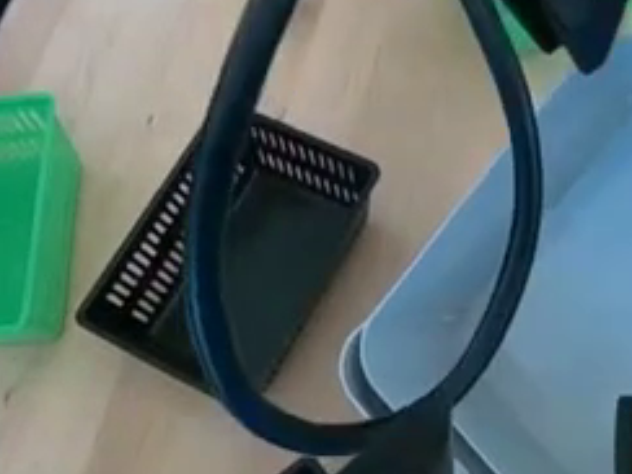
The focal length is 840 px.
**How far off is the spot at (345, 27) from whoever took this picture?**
Its depth is about 594 mm.

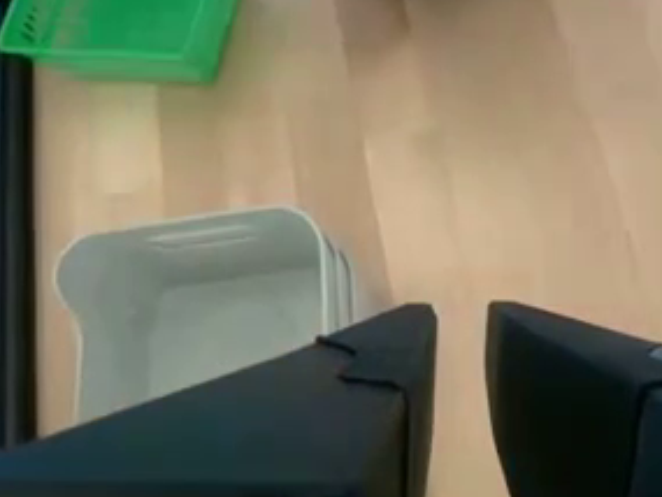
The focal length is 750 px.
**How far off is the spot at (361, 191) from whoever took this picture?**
Its depth is about 490 mm.

